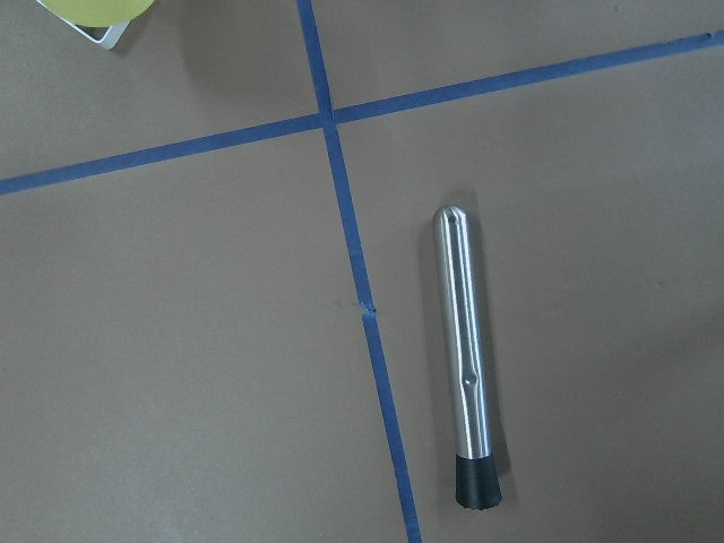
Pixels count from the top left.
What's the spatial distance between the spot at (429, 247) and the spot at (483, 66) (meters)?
about 0.128 metres

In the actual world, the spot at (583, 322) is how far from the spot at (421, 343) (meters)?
about 0.117 metres

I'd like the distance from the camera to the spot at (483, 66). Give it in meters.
about 0.357 metres

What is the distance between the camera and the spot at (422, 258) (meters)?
about 0.371 metres

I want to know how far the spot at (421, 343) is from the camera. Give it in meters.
about 0.377 metres

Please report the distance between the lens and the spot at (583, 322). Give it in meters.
about 0.376 metres

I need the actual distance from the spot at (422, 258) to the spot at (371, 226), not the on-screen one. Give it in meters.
about 0.042 metres

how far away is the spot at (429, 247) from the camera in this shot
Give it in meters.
about 0.370 metres

